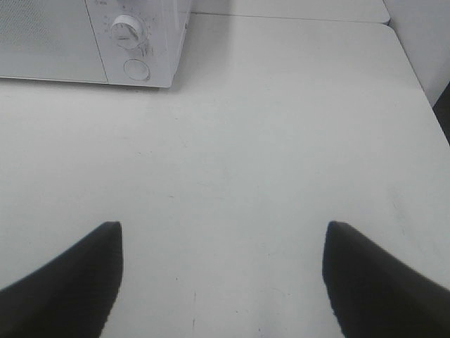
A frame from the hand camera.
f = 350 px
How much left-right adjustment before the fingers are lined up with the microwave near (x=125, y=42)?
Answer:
11.7 cm to the left
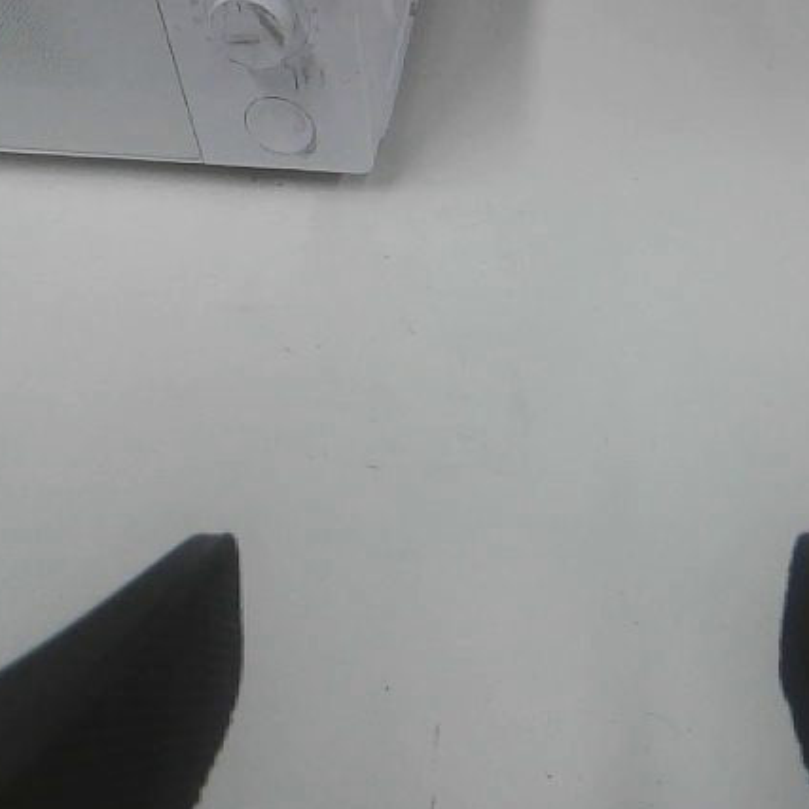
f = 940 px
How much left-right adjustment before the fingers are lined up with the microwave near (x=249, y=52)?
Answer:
11.7 cm to the left
